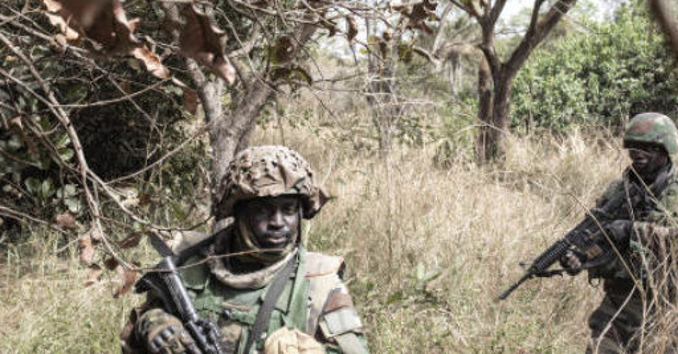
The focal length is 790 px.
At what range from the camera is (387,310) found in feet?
12.9

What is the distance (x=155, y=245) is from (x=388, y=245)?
2.80 meters

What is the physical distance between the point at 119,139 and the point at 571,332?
367cm

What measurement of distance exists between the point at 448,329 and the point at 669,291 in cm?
103

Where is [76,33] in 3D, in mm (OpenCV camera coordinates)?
(-437, -238, 1309)

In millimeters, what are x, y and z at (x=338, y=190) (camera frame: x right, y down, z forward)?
(-5, 100, 5961)

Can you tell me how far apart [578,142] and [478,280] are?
14.2 feet

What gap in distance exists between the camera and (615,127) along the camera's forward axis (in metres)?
9.48

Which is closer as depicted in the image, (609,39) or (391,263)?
(391,263)

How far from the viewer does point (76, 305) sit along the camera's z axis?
167 inches

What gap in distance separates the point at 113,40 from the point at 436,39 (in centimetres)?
1353

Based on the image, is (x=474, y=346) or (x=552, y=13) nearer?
(x=474, y=346)

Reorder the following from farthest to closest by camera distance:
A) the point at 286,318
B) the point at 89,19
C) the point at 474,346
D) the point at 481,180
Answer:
the point at 481,180, the point at 474,346, the point at 286,318, the point at 89,19

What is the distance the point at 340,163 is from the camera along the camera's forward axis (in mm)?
6696

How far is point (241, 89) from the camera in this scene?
497 centimetres

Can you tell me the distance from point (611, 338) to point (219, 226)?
1.87 m

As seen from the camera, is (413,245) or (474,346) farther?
(413,245)

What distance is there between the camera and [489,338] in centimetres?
386

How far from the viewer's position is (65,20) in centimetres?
141

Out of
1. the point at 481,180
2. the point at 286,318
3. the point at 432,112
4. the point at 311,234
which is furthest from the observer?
the point at 432,112

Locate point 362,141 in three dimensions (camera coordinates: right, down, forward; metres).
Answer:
(0.20, -0.31, 6.87)

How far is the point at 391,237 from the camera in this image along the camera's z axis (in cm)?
484

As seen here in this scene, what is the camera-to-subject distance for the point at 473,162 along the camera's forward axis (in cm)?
727
